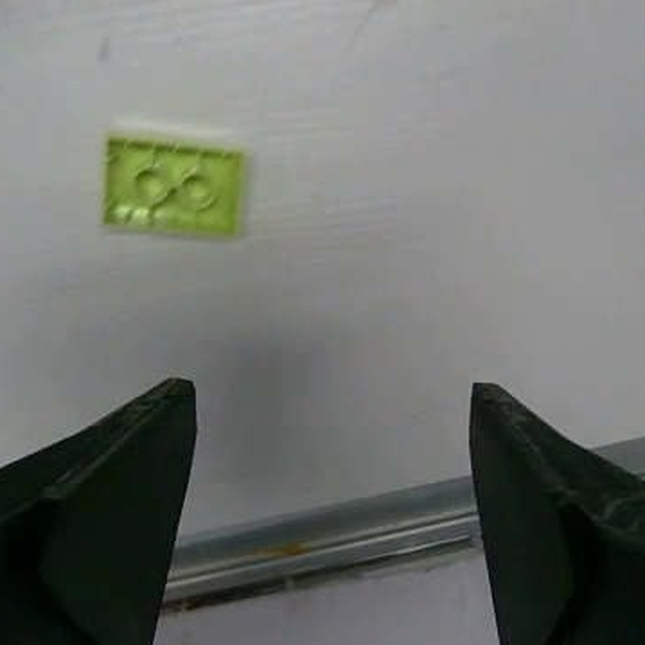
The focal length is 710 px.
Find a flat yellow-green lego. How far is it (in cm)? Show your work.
Pixel: (173, 185)
Edge pixels: (105, 180), (245, 191)
Apparent size = √((245 − 105)² + (191 − 180)²) = 140 px
Real size ≈ 5.1 cm
Depth = focal length × real size ÷ apparent size = 710 × 5.1 ÷ 140 = 25.9 cm
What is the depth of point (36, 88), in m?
0.247
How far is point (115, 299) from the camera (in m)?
0.275
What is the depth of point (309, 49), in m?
0.259
